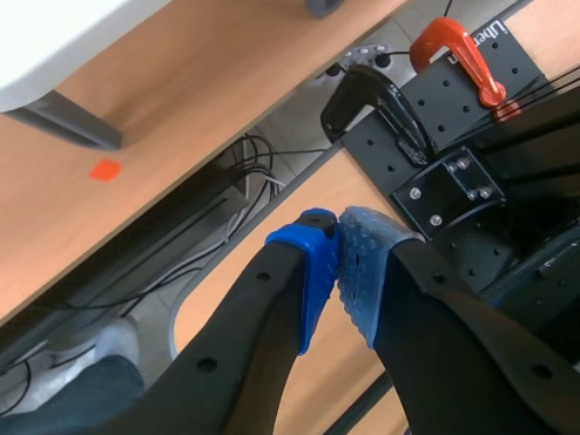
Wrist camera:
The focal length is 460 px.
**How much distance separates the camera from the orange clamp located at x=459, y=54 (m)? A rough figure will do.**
0.41

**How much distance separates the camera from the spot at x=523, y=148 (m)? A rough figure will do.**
0.30

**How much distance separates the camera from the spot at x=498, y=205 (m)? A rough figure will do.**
0.40

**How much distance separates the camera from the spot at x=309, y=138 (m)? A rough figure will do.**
1.07

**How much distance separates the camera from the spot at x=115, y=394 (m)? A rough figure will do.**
0.94

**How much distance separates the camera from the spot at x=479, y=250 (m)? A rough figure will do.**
0.41

